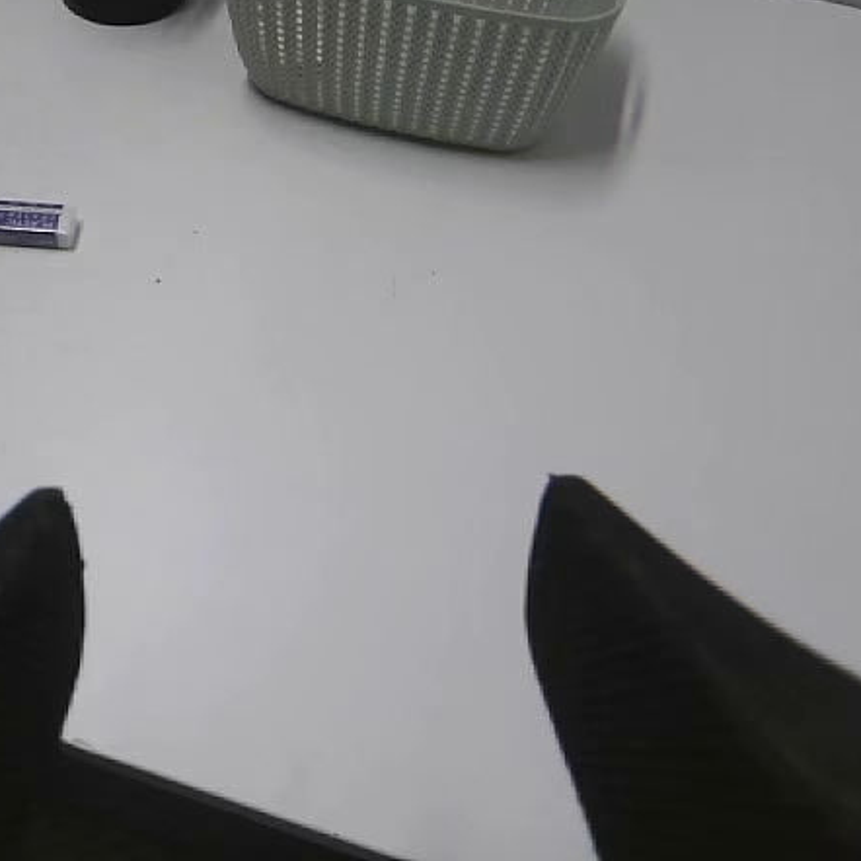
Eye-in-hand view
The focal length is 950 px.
Test item: indicate whether the basket at [417, 45] is located left or right of the gripper.
Right.

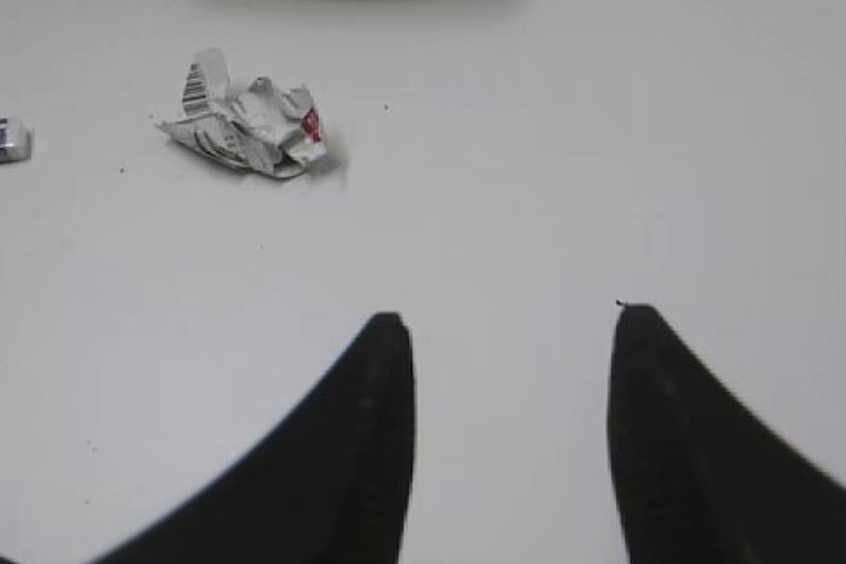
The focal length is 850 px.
Test item: indicate whether the waste paper at [246, 124] is located left or right of the gripper.
Left.

